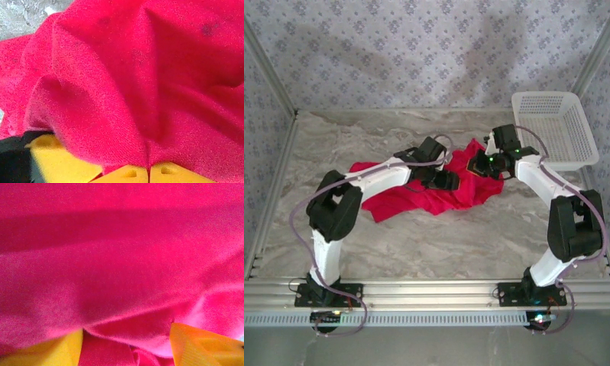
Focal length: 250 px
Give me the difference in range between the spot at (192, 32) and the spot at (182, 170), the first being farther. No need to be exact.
5 cm
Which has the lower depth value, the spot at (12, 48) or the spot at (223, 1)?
the spot at (223, 1)
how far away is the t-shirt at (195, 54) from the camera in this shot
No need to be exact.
14 cm
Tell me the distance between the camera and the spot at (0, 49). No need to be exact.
40 cm
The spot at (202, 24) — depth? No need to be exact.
13 cm
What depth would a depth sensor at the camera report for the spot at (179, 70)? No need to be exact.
14 cm
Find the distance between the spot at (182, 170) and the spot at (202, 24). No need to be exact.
8 cm
